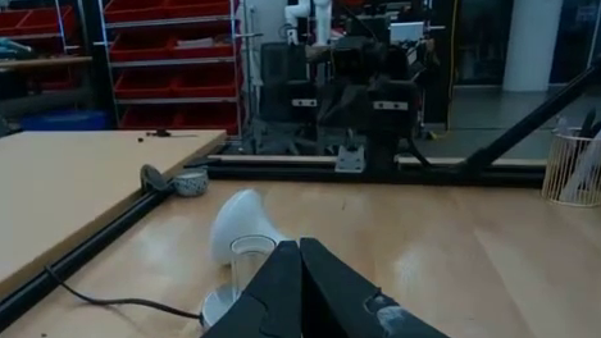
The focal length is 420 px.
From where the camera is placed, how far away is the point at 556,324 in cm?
38.2

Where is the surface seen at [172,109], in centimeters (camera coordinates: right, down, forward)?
(-109.8, -50.9, 348.3)

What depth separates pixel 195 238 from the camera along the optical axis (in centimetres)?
54.1

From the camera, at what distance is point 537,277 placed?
1.508 ft

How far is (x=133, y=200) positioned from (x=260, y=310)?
2.303 ft

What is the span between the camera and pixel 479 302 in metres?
0.412

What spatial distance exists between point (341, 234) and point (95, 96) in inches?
142.30

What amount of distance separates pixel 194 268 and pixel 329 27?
2.499m

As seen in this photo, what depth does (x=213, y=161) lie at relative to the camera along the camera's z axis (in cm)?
82.2

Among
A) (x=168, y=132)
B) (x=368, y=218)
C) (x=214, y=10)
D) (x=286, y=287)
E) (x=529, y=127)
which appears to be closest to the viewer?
(x=286, y=287)

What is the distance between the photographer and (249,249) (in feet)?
1.190

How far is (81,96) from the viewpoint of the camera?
345.9 centimetres

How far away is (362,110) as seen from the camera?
0.569m

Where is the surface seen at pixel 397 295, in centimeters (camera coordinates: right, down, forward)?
(9.7, 12.8, 42.3)

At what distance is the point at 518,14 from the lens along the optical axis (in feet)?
17.192

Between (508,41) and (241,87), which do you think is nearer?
(241,87)

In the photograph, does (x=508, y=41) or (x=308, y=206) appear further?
(x=508, y=41)

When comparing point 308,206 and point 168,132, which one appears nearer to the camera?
point 308,206

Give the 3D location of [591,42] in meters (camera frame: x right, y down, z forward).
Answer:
(3.415, -1.483, 5.268)

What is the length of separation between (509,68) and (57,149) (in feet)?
18.111

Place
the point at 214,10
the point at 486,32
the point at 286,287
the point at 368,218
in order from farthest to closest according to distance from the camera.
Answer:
the point at 486,32, the point at 214,10, the point at 368,218, the point at 286,287

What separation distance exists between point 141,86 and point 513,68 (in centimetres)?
442.4

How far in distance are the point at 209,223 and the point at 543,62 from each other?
19.022 ft
